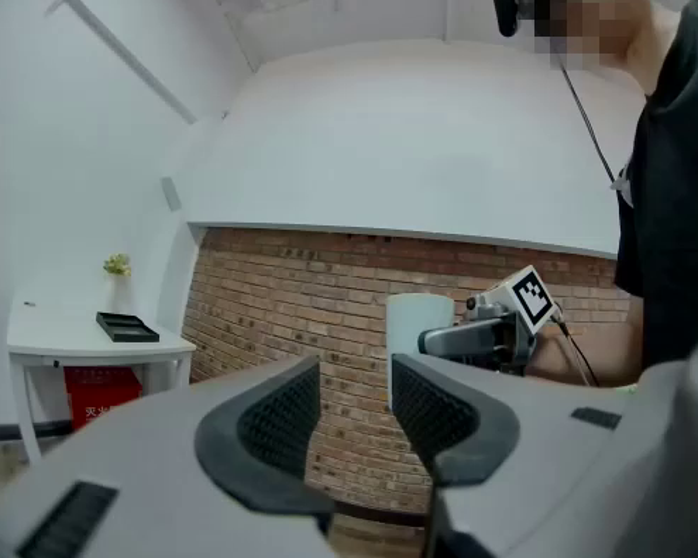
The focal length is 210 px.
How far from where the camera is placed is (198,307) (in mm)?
1148

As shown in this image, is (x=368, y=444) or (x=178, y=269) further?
(x=178, y=269)

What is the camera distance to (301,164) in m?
0.974

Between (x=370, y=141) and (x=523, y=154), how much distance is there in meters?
0.765

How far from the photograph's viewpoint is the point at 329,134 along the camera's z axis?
97.1cm

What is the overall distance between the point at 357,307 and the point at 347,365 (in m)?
0.255

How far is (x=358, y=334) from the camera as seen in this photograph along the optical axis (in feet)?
2.975

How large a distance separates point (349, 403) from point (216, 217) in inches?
45.64

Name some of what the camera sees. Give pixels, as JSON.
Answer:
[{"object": "pale-looking cup", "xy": [415, 317]}]

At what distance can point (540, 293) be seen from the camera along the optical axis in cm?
20.6

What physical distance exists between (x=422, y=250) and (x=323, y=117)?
3.032 ft

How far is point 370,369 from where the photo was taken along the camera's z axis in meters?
0.871

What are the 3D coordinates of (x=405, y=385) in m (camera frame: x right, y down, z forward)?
(0.028, 0.055, 0.102)

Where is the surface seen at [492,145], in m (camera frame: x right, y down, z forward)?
(0.685, -0.623, 0.770)

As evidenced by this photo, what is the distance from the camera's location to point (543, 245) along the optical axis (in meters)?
0.693

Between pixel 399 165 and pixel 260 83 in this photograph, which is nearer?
pixel 399 165

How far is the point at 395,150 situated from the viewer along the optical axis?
87.3cm
